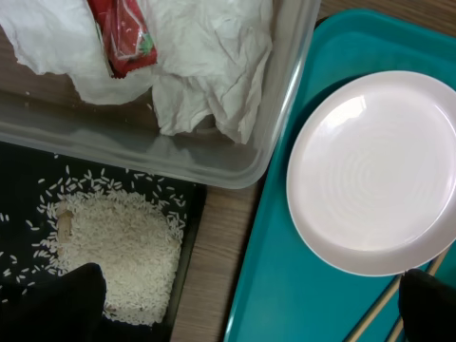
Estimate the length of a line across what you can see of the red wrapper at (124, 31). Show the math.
Actual size ≈ 3.3 cm
Endpoints: (101, 40), (145, 25)
Size in pixels = √((145 − 101)² + (40 − 25)²) = 46 px
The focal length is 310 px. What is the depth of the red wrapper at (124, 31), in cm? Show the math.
Depth = focal length × actual size / size in pixels = 310 × 3.3 / 46 = 22.2 cm
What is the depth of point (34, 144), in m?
0.166
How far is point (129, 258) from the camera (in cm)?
28.2
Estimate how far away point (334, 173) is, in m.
0.286
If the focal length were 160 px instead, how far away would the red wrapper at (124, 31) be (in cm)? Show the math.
Depth = focal length × actual size / size in pixels = 160 × 3.3 / 46 = 11.5 cm
